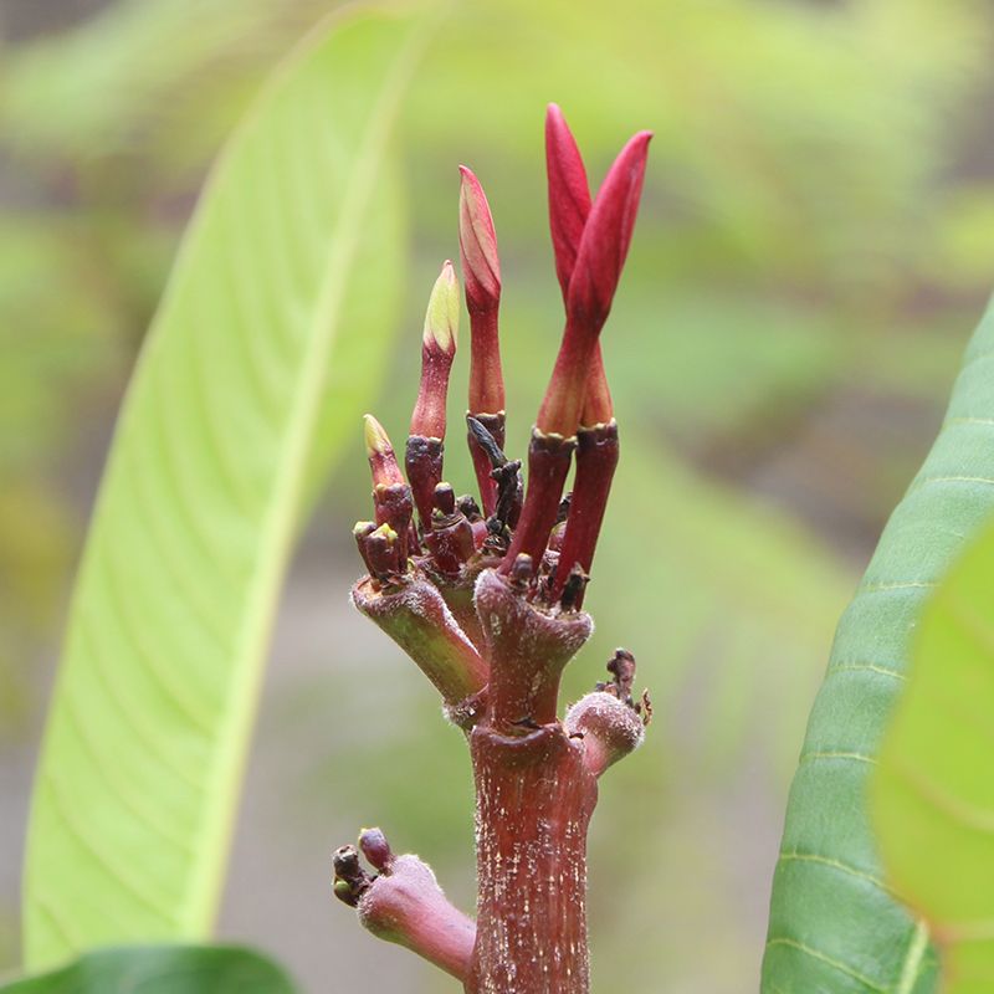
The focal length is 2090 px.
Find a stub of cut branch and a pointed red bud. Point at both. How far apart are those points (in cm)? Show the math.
Stub of cut branch: pixel (405, 905), depth ≈ 18.1 cm
Pointed red bud: pixel (593, 286), depth ≈ 15.7 cm
Difference across the image ≈ 5.3 cm
Depth difference = 18.1 − 15.7 = 2.4 cm
Straight-line distance = √(difference across the image² + depth difference²) = √(5.3² + 2.4²) = 5.8 cm
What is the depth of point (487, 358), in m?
0.183
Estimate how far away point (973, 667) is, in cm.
14.2
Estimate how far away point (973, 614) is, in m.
0.142
